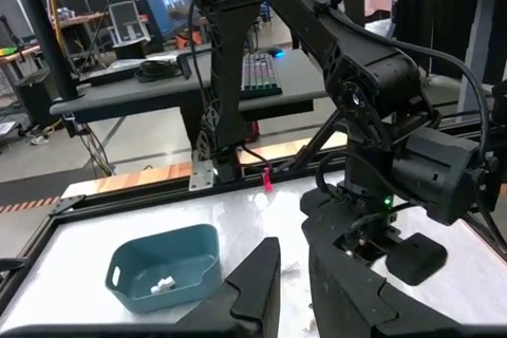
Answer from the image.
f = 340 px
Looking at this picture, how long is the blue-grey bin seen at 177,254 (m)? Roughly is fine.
around 0.16 m

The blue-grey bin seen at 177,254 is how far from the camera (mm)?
530 mm from the camera.

